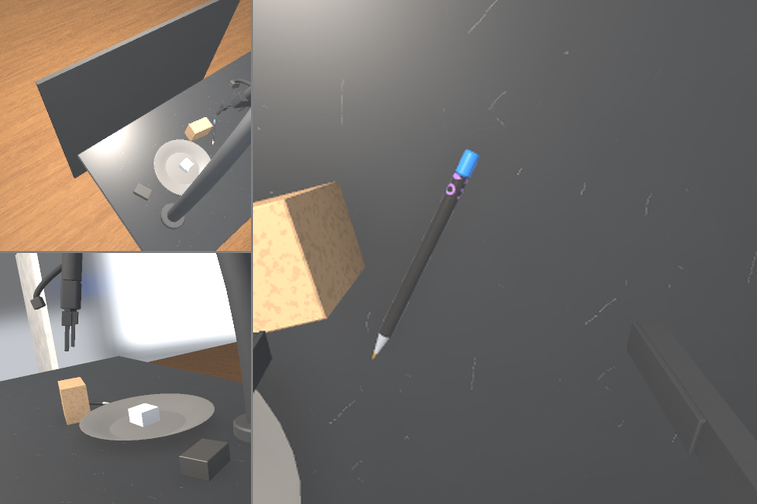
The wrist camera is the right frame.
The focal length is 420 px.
### Is pixel (475, 404) less than 20 cm from the camera? Yes or no?
no

### Is the pen at (427, 248) less than 40 cm from the camera? Yes or no?
yes

### Is pixel (467, 285) less than 53 cm from the camera? Yes or no?
yes

### Is pixel (551, 58) less than 40 cm from the camera? Yes or no?
yes

### Is pixel (564, 326) less than 20 cm from the camera? Yes or no?
no

### Is pixel (694, 186) less than 60 cm from the camera? Yes or no?
yes

### Tell me if pixel (255, 294) is beyond 8.3 cm from the camera. Yes or no?
yes

